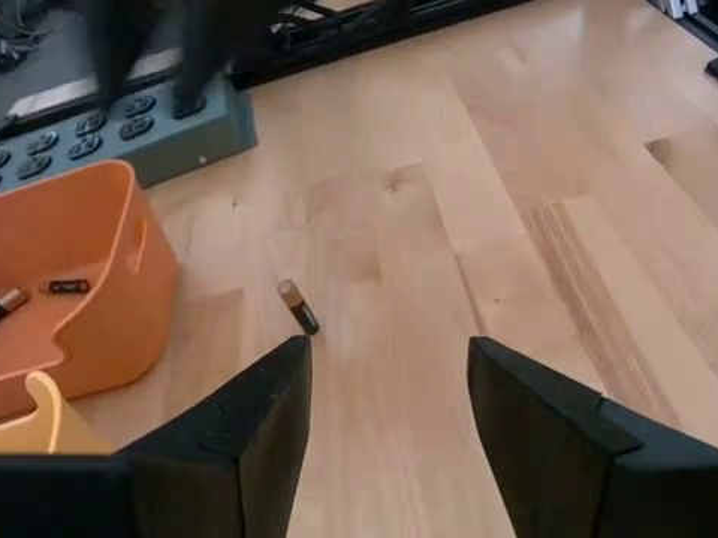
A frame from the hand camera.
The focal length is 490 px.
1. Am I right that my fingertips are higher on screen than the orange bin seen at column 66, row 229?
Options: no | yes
no
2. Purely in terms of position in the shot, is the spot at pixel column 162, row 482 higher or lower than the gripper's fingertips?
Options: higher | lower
lower
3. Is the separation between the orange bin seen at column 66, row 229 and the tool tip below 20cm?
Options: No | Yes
No
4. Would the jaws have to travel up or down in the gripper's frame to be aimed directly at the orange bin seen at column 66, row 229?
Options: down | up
down
